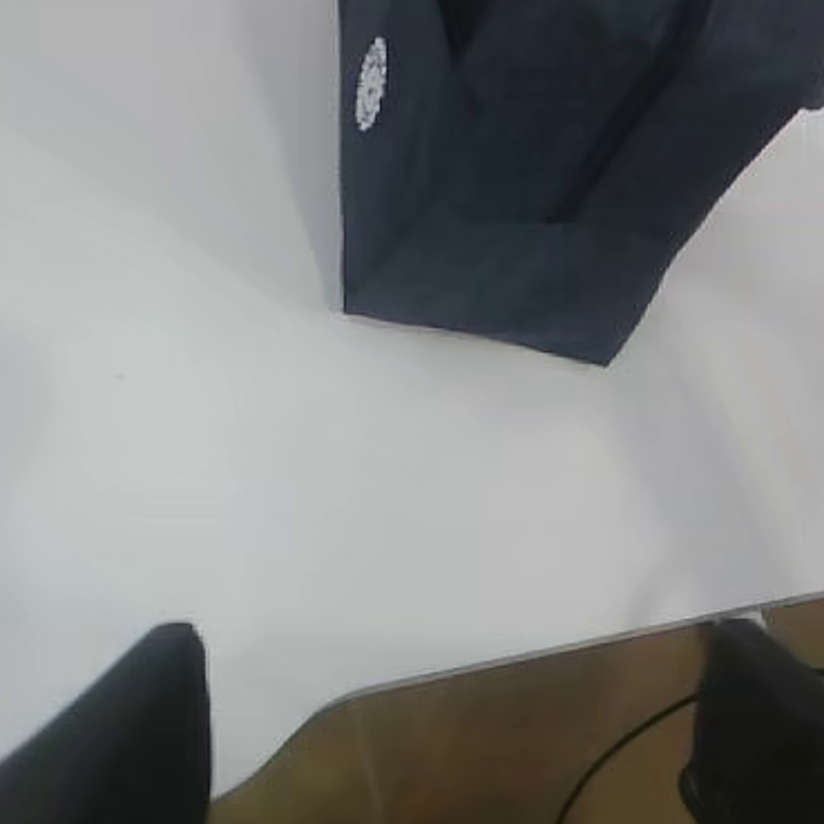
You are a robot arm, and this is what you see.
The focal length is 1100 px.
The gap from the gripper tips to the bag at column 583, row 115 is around 25.7 cm.
